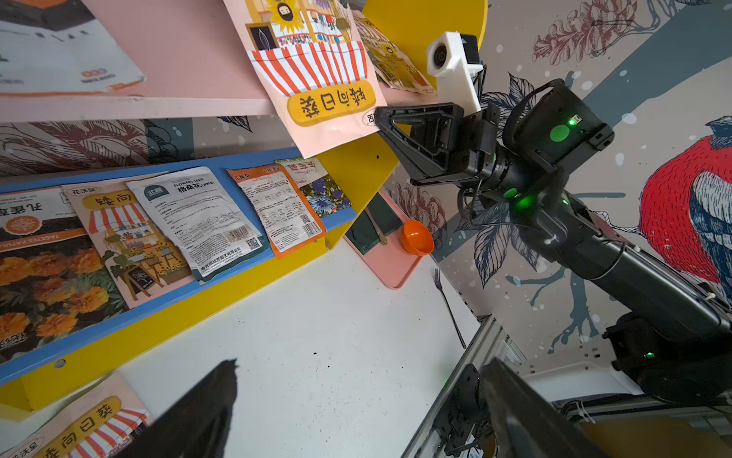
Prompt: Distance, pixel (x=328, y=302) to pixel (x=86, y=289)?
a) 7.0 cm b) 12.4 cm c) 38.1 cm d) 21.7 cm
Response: c

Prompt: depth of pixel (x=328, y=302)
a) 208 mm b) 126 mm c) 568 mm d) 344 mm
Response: c

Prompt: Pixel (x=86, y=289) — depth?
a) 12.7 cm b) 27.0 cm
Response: b

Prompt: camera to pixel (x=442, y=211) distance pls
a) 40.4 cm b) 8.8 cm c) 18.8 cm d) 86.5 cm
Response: d

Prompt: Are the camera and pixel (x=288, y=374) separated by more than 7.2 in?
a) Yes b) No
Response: a

